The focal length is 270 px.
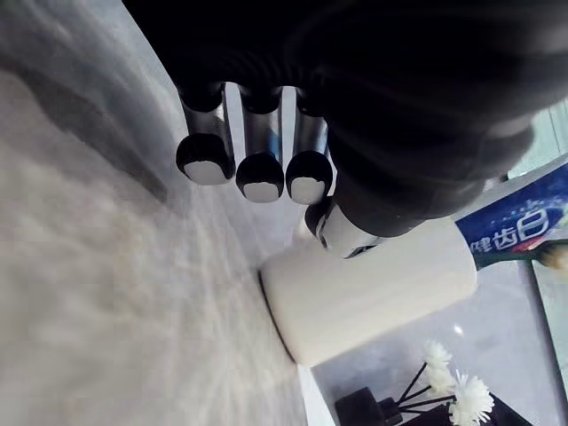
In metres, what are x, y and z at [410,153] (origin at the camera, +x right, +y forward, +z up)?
(0.026, 0.060, 0.015)

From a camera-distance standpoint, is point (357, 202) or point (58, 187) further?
point (357, 202)

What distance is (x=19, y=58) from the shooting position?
6.4cm

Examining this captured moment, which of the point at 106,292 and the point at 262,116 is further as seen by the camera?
the point at 262,116

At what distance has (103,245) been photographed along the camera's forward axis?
2.70 inches

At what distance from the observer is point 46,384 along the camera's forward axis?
44 millimetres

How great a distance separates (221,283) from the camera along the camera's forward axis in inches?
5.28

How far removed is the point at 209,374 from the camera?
0.095m

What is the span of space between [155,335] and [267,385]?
3.60 inches

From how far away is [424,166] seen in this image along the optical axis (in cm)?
6.1

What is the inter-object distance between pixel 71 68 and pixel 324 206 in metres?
0.098

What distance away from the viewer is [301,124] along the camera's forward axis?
114 mm

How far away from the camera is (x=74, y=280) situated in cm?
5.7

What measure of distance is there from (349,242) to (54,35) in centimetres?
11.7

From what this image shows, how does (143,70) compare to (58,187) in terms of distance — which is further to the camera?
(143,70)

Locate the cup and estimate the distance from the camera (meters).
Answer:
[374, 287], 0.182 meters

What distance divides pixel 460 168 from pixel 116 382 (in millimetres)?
87

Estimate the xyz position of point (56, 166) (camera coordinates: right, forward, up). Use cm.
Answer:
(-5.5, 6.3, 1.3)
